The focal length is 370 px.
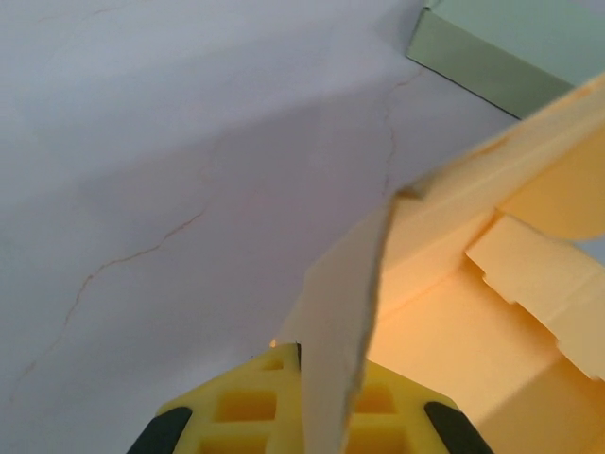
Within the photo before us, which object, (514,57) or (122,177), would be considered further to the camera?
(514,57)

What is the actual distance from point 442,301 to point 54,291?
21.2 centimetres

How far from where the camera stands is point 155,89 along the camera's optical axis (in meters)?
0.27

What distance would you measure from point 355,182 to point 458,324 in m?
0.11

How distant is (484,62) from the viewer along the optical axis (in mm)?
278

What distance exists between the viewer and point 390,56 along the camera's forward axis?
0.31 meters

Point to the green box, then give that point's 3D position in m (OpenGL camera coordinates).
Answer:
[501,57], at (0.145, 0.123, -0.268)

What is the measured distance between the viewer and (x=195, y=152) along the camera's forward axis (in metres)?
0.24

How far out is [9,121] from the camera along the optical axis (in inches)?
9.42

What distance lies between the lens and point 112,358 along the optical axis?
0.18 metres

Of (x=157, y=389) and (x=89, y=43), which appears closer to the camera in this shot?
(x=157, y=389)

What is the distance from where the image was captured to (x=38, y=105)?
247mm

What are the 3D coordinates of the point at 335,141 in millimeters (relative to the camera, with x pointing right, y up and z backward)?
(22, 60, -261)

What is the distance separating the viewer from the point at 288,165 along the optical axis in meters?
0.25

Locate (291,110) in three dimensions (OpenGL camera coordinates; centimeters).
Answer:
(-0.8, 8.4, -27.0)

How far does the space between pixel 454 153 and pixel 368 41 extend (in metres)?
0.13

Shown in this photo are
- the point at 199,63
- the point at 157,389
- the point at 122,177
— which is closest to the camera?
the point at 157,389

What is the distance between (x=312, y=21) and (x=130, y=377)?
0.30m
